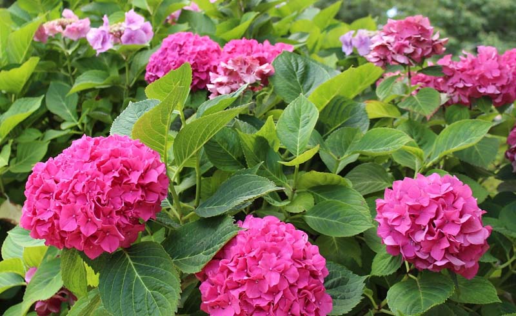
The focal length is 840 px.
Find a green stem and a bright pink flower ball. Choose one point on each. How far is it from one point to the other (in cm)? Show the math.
Green stem: pixel (197, 179), depth ≈ 103.3 cm
Bright pink flower ball: pixel (95, 194), depth ≈ 87.8 cm
Offset across the image ≈ 9.7 cm
Depth offset = 103.3 - 87.8 = 15.5 cm
Distance = √(offset across the image² + depth offset²) = √(9.7² + 15.5²) = 18.3 cm
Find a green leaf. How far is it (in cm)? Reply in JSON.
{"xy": [163, 111], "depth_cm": 91.3}
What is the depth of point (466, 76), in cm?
126.6
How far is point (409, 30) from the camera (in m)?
1.24
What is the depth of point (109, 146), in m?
0.92
